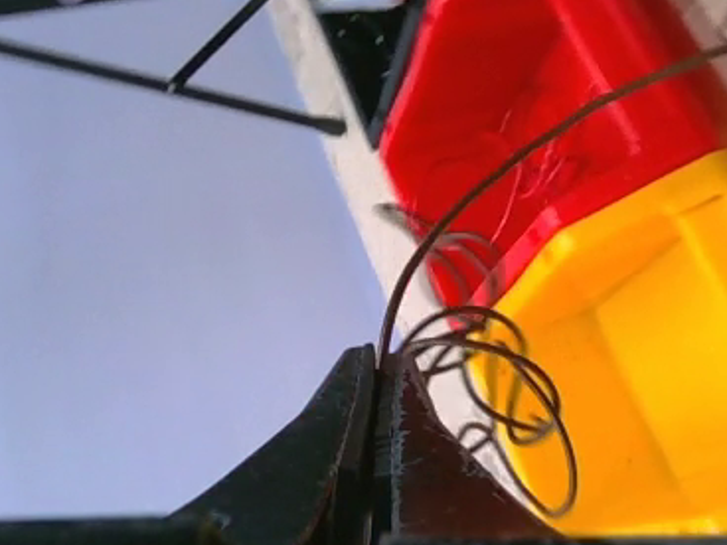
Q: Is the spot at <546, 70> or the spot at <702, 14> the nearer one?
[A] the spot at <702, 14>
[B] the spot at <546, 70>
A: [A]
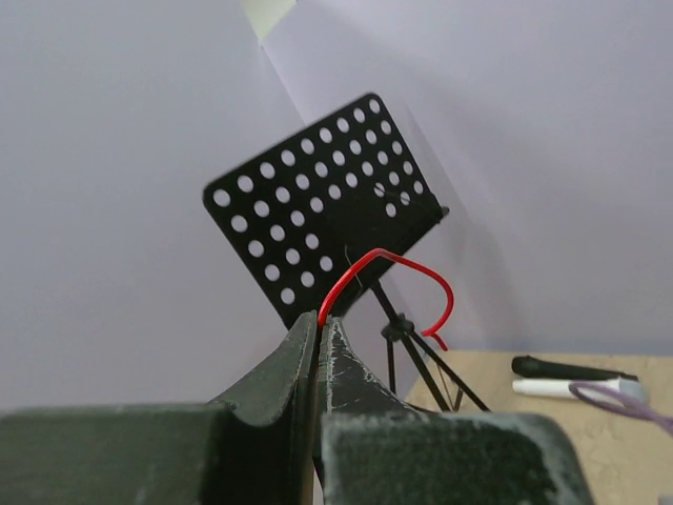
Q: Is the spot at <223, 180> or the spot at <477, 197> the nearer one?
[A] the spot at <223, 180>
[B] the spot at <477, 197>
A: [A]
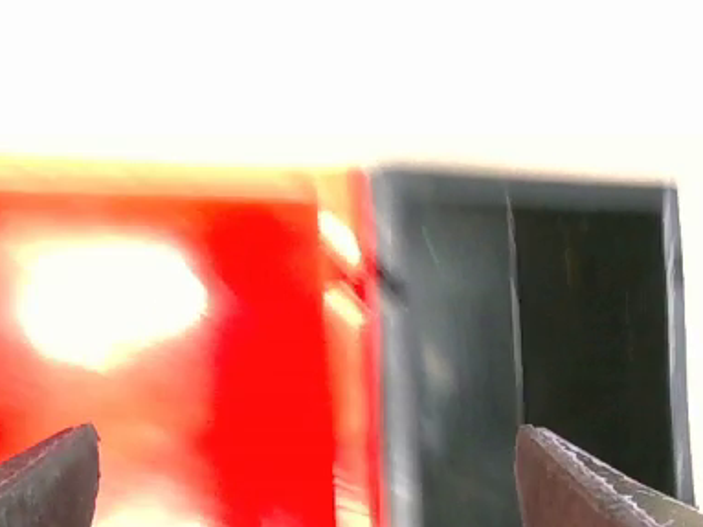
Q: Is the spot at <105, 496> or the spot at <492, 373> the nearer one?
[A] the spot at <105, 496>
[B] the spot at <492, 373>
A: [A]
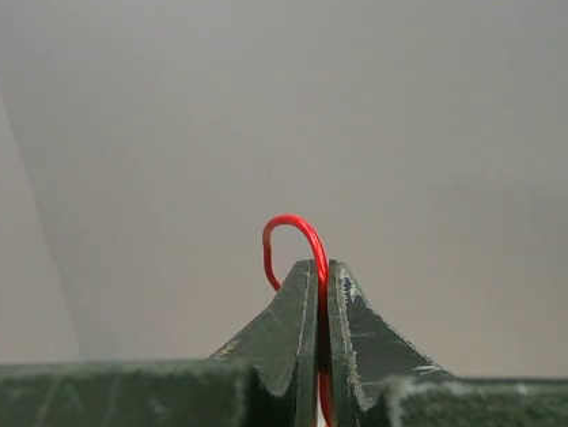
Q: Is the spot at <162, 37> or the spot at <177, 424> the nearer one?
[A] the spot at <162, 37>
[B] the spot at <177, 424>
A: [B]
